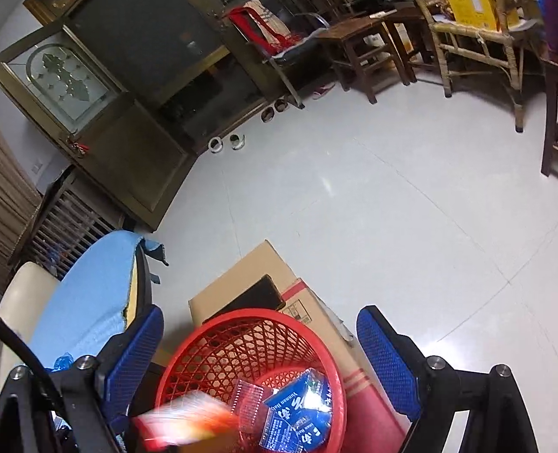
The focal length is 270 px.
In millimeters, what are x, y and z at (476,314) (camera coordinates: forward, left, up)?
(594, -583, -249)

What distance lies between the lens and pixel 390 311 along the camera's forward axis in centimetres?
76.5

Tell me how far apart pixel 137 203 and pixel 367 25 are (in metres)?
2.073

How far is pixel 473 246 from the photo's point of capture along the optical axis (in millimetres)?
713

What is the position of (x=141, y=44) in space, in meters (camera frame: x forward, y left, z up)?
(1.796, 1.223, 1.706)

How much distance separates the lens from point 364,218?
1042 mm

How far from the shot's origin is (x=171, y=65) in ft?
6.690

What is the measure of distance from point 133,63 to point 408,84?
232.1 centimetres

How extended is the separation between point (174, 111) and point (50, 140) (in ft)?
4.480

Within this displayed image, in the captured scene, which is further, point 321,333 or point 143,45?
point 143,45

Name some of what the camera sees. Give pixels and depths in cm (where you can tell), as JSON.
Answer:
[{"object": "blurred red-and-orange carton", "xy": [188, 425]}, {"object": "cardboard box", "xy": [254, 277], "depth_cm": 50.8}, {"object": "rattan chair", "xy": [474, 30]}]

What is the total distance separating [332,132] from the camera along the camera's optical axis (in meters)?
1.546

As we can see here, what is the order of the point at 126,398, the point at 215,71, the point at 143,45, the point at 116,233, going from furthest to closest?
the point at 215,71 → the point at 143,45 → the point at 116,233 → the point at 126,398

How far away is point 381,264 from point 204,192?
4.843ft

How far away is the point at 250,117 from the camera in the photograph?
250.4cm

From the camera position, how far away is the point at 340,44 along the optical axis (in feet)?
4.202

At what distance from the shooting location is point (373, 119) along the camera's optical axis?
55.49 inches

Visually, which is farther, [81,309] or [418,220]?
[418,220]
